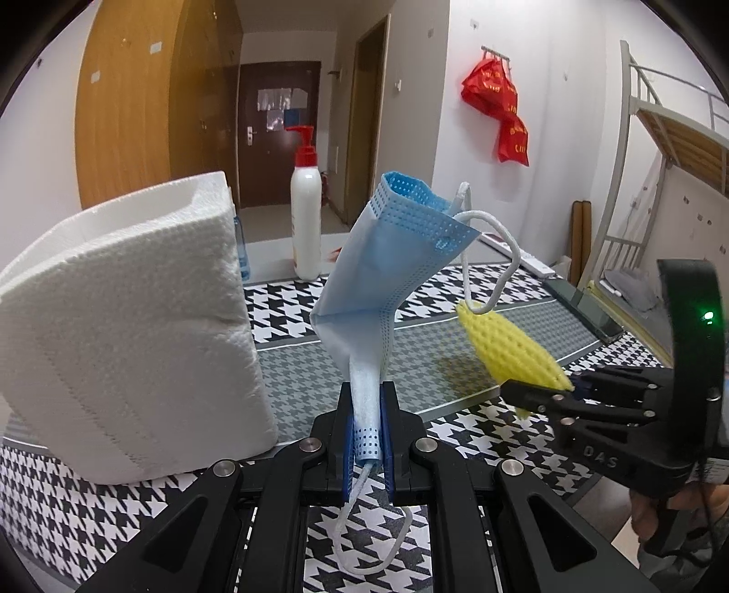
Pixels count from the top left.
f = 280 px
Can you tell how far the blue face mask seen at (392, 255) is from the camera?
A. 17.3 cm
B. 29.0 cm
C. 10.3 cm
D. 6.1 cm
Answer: C. 10.3 cm
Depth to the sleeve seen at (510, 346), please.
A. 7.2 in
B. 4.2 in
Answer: A. 7.2 in
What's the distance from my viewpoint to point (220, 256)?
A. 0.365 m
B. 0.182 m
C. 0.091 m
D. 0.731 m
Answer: C. 0.091 m
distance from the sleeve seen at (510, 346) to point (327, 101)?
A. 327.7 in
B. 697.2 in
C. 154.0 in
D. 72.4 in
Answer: C. 154.0 in
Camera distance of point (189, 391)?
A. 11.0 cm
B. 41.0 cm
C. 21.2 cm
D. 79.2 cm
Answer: A. 11.0 cm
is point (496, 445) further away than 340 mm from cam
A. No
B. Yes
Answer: A. No
